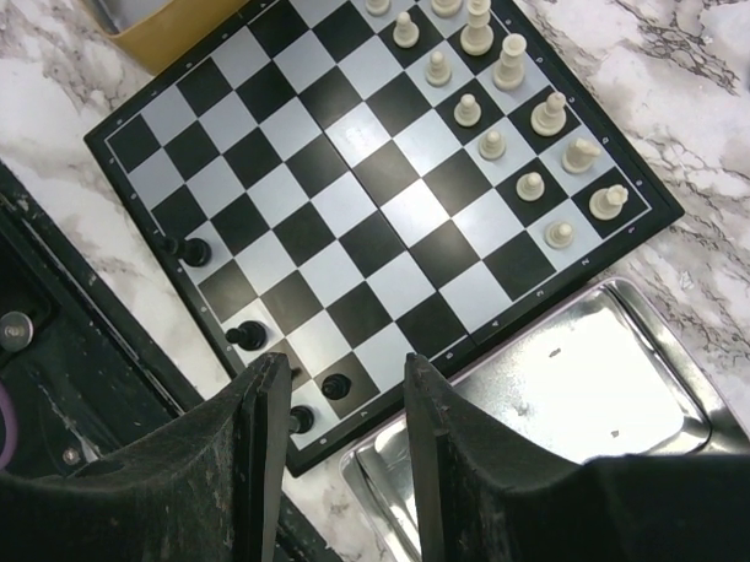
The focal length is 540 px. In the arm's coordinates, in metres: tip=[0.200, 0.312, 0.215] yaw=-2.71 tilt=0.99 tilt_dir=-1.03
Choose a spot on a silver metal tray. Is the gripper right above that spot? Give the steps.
Silver metal tray: pixel (593, 383)
Spot straight below the gripper: (409, 360)
Offset right in the picture ~ 0.110 m
Offset up in the picture ~ -0.014 m
Picture right, in the arm's axes = (cos(yaw), sin(yaw)) = (cos(-2.71), sin(-2.71)) = (-0.908, -0.418)
Picture up, in the arm's axes = (-sin(yaw), cos(yaw)) = (0.418, -0.908)
Move = offset right * picture right + offset up * picture up = 0.110 * (-0.908, -0.418) + (-0.014) * (0.418, -0.908) = (-0.106, -0.033) m
New position = tip + move = (0.200, 0.312) + (-0.106, -0.033) = (0.094, 0.279) m
Distance to move = sqrt((-0.106)**2 + (-0.033)**2) = 0.111 m
Lined up (within 0.02 m)? 0.111 >= 0.02, so no
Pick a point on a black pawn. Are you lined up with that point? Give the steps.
Black pawn: pixel (247, 336)
Spot straight below the gripper: (409, 360)
Offset right in the picture ~ -0.098 m
Offset up in the picture ~ 0.016 m
Picture right, in the arm's axes = (cos(yaw), sin(yaw)) = (cos(-2.71), sin(-2.71)) = (-0.908, -0.418)
Picture up, in the arm's axes = (-sin(yaw), cos(yaw)) = (0.418, -0.908)
Move = offset right * picture right + offset up * picture up = -0.098 * (-0.908, -0.418) + 0.016 * (0.418, -0.908) = (0.096, 0.026) m
New position = tip + move = (0.200, 0.312) + (0.096, 0.026) = (0.296, 0.338) m
Distance to move = sqrt(0.096**2 + 0.026**2) = 0.099 m
Lined up (within 0.02 m)? 0.099 >= 0.02, so no
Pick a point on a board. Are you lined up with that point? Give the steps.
Board: pixel (290, 153)
Spot straight below the gripper: (409, 360)
Offset right in the picture ~ -0.074 m
Offset up in the picture ~ 0.134 m
Picture right, in the arm's axes = (cos(yaw), sin(yaw)) = (cos(-2.71), sin(-2.71)) = (-0.908, -0.418)
Picture up, in the arm's axes = (-sin(yaw), cos(yaw)) = (0.418, -0.908)
Move = offset right * picture right + offset up * picture up = -0.074 * (-0.908, -0.418) + 0.134 * (0.418, -0.908) = (0.123, -0.091) m
New position = tip + move = (0.200, 0.312) + (0.123, -0.091) = (0.323, 0.221) m
Distance to move = sqrt(0.123**2 + (-0.091)**2) = 0.153 m
Lined up (within 0.02 m)? 0.153 >= 0.02, so no
